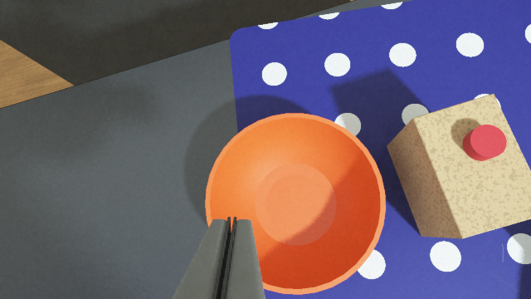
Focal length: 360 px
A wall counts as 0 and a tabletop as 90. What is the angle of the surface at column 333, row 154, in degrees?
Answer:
34
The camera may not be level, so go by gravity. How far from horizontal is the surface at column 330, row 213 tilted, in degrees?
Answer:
6
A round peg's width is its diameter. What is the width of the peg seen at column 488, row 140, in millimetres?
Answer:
17
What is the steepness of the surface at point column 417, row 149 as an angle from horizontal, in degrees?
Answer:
90
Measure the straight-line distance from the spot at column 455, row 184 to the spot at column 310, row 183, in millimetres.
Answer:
101
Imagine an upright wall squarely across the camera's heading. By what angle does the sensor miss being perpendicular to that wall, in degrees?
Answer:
14
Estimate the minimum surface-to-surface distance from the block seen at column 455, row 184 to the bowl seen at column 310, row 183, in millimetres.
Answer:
22
